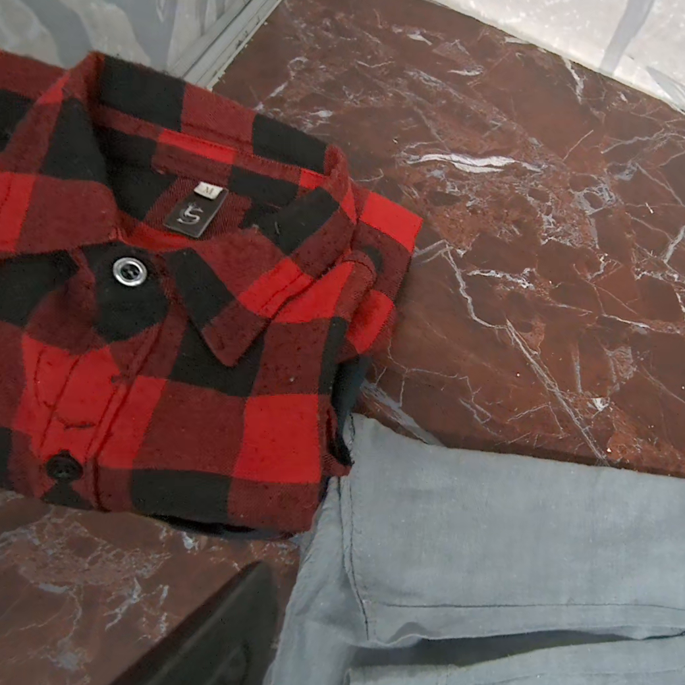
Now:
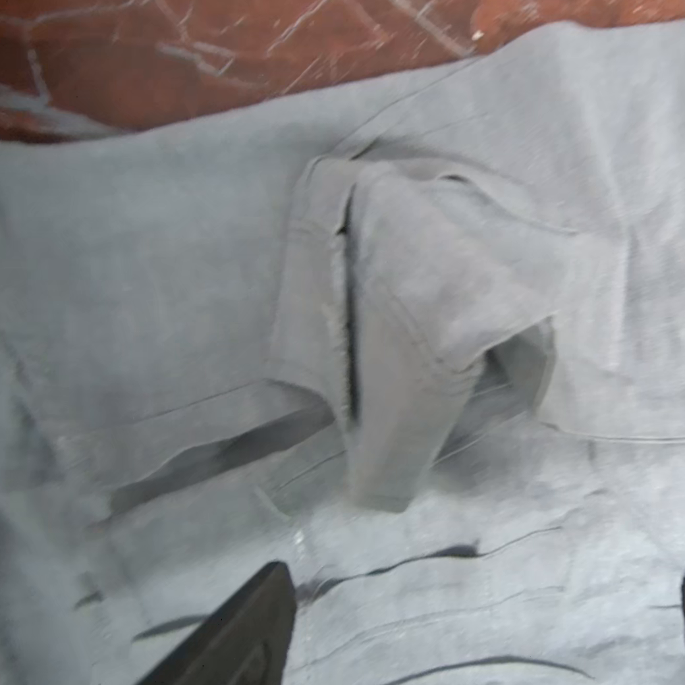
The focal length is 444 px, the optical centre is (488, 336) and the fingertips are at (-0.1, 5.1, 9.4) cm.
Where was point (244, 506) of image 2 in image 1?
out of view
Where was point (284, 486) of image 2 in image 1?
out of view
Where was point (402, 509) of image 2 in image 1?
out of view
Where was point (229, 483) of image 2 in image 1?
[428, 677]
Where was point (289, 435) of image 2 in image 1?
[458, 653]
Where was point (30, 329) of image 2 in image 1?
[362, 528]
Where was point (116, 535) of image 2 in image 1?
[364, 680]
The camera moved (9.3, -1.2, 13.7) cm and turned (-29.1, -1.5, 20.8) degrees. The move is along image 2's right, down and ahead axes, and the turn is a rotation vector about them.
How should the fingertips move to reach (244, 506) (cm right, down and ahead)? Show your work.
In image 1: out of view, so can't triangulate
Depth by eye ≈ 14.2 cm
Right of the camera ≈ -7.8 cm
Down from the camera ≈ 5.1 cm
From the fingertips = (right, down, depth) − fingertips = (-7.8, 5.1, 14.2) − (-0.1, 5.1, 9.4) = (-7.7, 0.0, 4.8) cm
If I closed now, would that point be between the fingertips? no
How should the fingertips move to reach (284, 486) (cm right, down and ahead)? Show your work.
In image 1: out of view, so can't triangulate
Depth by eye ≈ 14.6 cm
Right of the camera ≈ -6.7 cm
Down from the camera ≈ 4.6 cm
From the fingertips = (right, down, depth) − fingertips = (-6.7, 4.6, 14.6) − (-0.1, 5.1, 9.4) = (-6.6, -0.5, 5.2) cm
If I closed now, would that point be between the fingertips? no
